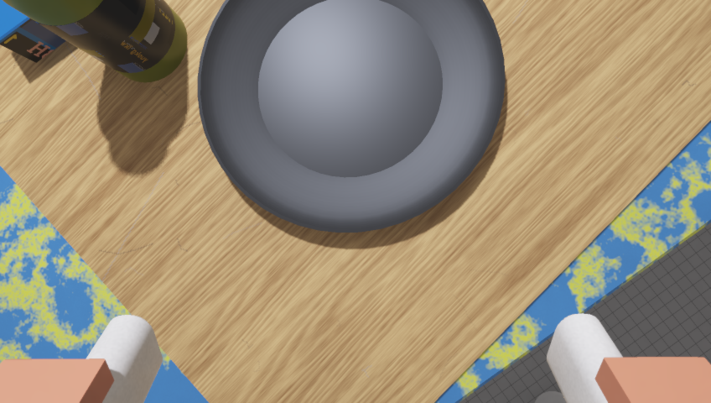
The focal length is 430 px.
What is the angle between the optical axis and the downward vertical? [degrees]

7

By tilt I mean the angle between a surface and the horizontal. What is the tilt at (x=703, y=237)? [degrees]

0

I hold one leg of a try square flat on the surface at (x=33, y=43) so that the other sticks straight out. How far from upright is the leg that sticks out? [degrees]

90

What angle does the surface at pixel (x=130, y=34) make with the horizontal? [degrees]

90

